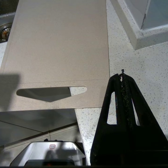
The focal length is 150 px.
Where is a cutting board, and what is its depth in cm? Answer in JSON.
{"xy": [57, 46], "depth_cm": 36.5}
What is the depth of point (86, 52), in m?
0.357
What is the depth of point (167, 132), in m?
0.273
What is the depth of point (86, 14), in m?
0.410
